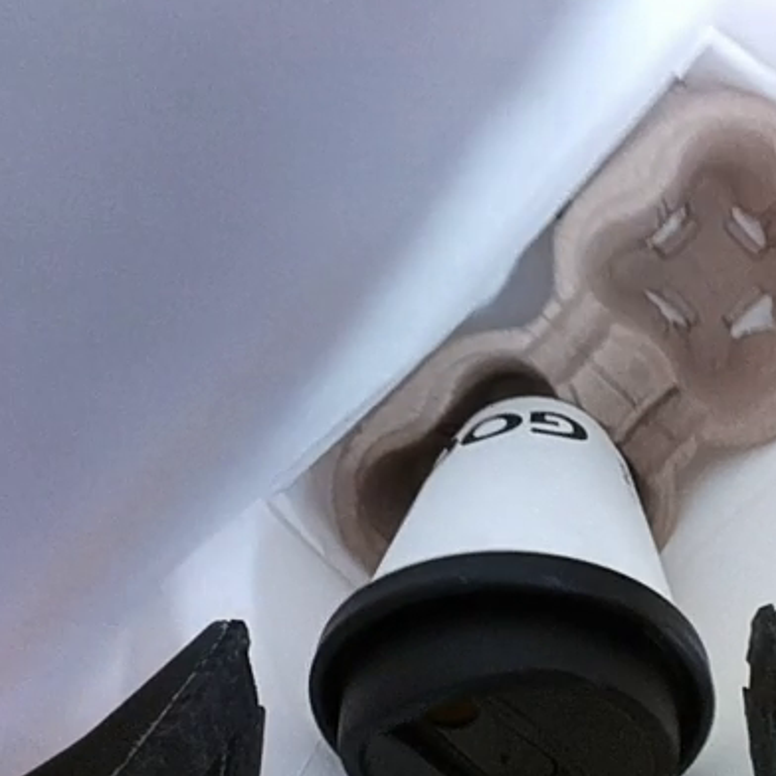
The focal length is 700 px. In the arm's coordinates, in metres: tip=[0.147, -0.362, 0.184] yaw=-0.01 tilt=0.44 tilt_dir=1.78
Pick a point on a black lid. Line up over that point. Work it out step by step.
Black lid: pixel (511, 678)
Going straight down, the gripper lands at: (502, 655)
Gap right in the image ≈ 0.002 m
Gap up in the image ≈ -0.004 m
Image right, in the arm's axes = (cos(yaw), sin(yaw)) = (cos(-0.01), sin(-0.01)) = (1.000, -0.010)
Image up, in the arm's axes = (-sin(yaw), cos(yaw)) = (0.010, 1.000)
Move = gap right · image right + gap up · image up = 0.002 · (1.000, -0.010) + (-0.004) · (0.010, 1.000) = (0.002, -0.004) m
Goal = tip + move = (0.147, -0.362) + (0.002, -0.004) = (0.149, -0.366) m
Length of the move = √(0.002² + (-0.004)²) = 0.004 m
Lined up before the move (within 0.02 m)? 0.004 < 0.02, so yes
